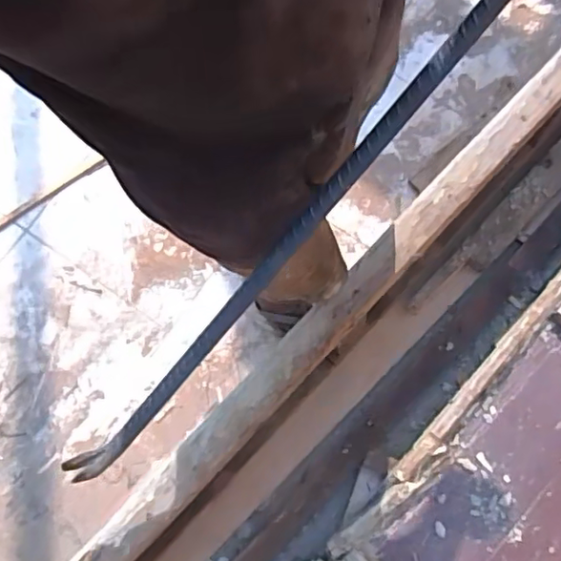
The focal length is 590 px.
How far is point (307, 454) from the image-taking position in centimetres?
122.3

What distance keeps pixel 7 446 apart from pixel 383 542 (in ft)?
2.513

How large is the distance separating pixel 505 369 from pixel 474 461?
174 mm

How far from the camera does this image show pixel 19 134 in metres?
1.394

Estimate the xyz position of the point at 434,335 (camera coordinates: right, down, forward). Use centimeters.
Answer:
(33.2, 11.0, 126.0)

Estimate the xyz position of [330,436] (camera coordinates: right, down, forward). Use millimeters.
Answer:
(107, 308, 1229)

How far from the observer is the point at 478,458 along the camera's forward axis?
1.081m

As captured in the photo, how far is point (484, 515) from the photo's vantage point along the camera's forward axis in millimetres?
1062

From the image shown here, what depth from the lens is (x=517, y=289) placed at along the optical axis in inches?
49.44

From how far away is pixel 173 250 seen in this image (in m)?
1.330

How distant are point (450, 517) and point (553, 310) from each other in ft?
1.377

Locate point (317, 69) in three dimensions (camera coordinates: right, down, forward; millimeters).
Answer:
(28, -153, 414)

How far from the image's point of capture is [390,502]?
1048 millimetres

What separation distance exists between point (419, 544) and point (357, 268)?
53.3 centimetres

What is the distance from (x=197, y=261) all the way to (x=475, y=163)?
665 mm

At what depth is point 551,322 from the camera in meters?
1.120

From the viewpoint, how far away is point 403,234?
86.0 centimetres

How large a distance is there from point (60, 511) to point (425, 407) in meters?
0.744
